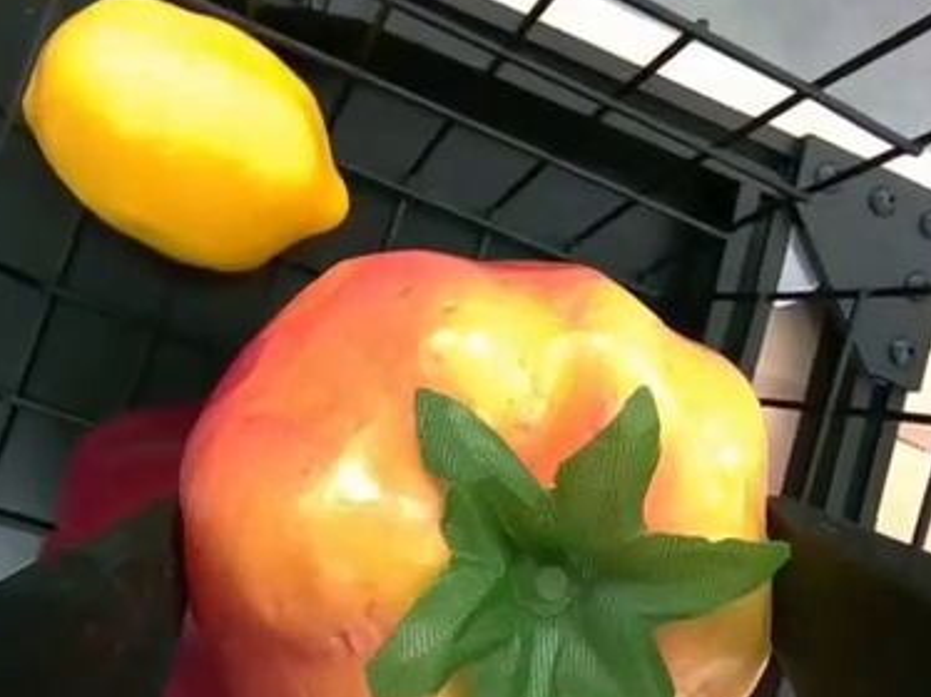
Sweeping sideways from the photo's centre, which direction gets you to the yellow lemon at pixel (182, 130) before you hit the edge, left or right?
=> left
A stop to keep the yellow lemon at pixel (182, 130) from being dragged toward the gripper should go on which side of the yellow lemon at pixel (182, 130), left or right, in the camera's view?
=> right
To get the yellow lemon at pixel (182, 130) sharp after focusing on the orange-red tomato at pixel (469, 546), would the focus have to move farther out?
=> yes
